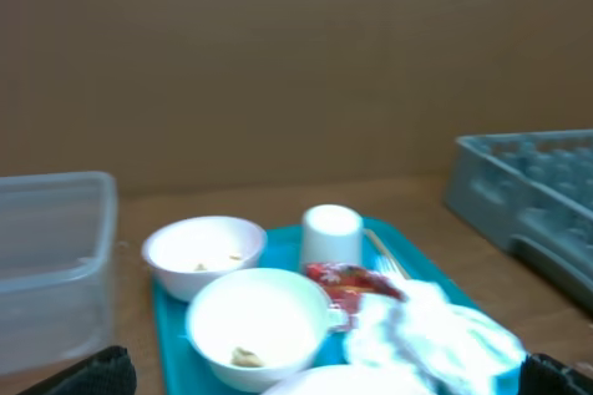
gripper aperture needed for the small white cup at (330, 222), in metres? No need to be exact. 0.06 m
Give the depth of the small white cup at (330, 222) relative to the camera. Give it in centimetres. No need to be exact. 42 cm
